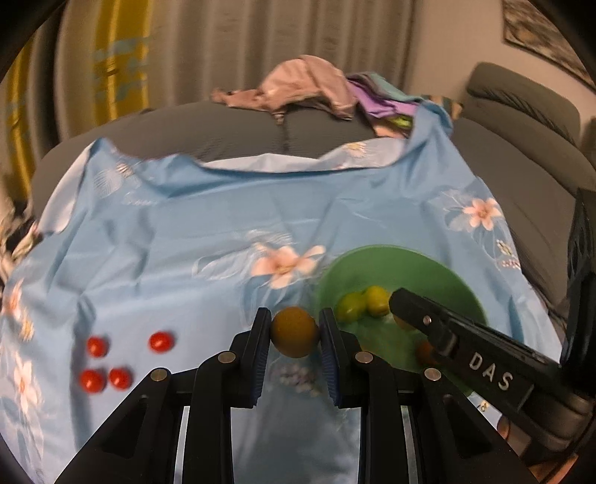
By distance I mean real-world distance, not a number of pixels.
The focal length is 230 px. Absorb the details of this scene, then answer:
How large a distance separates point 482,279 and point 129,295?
62.6cm

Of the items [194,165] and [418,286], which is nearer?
[418,286]

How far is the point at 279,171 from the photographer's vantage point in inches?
20.65

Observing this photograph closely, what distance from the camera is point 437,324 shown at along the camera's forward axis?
93mm

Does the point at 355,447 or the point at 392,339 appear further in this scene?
the point at 392,339

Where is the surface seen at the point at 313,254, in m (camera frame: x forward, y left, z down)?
(0.307, -0.023, -0.001)

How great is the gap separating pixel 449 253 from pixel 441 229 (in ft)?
0.319

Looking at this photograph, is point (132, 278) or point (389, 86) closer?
point (132, 278)

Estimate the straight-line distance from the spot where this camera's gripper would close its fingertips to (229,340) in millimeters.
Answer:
153

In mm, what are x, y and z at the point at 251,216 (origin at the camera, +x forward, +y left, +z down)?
(420, 85, -74)

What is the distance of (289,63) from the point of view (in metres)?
0.474

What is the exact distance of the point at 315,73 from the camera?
0.458 metres

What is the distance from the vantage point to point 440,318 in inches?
3.73

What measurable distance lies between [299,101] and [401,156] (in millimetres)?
310

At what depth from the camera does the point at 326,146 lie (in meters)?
0.545

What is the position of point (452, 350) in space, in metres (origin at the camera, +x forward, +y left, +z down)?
(0.068, -0.060, 0.036)

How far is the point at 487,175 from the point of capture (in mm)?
489

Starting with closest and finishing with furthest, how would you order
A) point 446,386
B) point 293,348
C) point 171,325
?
1. point 446,386
2. point 293,348
3. point 171,325

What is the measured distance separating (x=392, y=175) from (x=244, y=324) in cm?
52.4

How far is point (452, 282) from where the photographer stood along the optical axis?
0.801 ft

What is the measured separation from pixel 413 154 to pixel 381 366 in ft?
2.123

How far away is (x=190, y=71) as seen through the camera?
61.3 centimetres

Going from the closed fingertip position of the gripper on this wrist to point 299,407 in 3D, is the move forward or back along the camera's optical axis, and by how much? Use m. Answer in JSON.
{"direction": "forward", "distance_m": 0.063}

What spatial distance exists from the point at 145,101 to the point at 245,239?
0.845 meters

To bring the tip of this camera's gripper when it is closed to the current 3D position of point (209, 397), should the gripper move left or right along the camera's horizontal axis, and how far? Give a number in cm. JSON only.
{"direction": "left", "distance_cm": 2.6}

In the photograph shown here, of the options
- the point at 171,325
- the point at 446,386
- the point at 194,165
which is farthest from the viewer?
the point at 194,165

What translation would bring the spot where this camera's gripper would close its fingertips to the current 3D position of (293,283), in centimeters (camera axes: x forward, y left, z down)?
(13.6, 0.4, -0.3)
